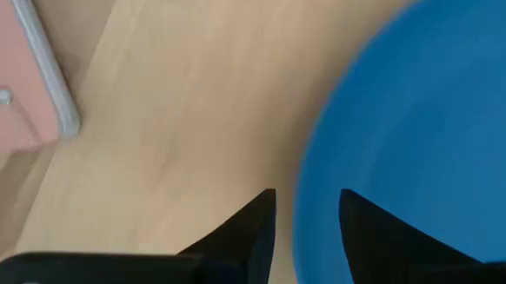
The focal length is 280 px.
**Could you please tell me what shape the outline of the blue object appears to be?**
Round, with a curved edge

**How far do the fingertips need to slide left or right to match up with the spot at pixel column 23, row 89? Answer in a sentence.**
My estimate is 11.5 cm to the left.

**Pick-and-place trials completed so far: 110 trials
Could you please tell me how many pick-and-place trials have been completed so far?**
So far, 110 trials have been completed.

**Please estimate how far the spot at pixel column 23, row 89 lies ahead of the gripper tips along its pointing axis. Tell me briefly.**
Around 1.8 cm forward.

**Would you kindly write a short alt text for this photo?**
A black gripper above a pale tabletop with a blue object and part of a pink item in view.

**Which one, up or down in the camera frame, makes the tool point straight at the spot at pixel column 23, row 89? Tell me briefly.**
Needs to go up.

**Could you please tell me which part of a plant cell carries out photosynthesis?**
Photosynthesis takes place in the chloroplasts.

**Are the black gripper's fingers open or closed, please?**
Open, with a gap between them

